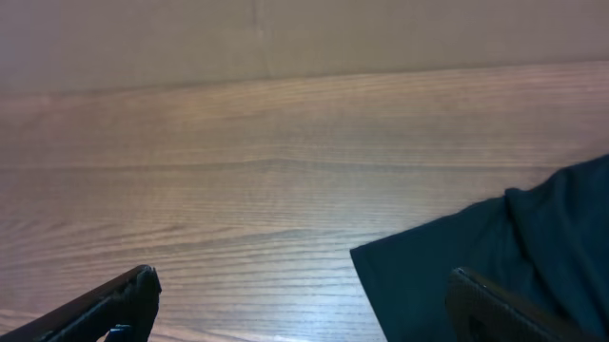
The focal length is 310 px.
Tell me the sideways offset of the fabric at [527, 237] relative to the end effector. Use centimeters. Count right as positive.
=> 22.3
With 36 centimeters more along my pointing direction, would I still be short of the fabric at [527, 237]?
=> Nope
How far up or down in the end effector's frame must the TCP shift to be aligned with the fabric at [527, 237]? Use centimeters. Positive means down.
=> 11.6
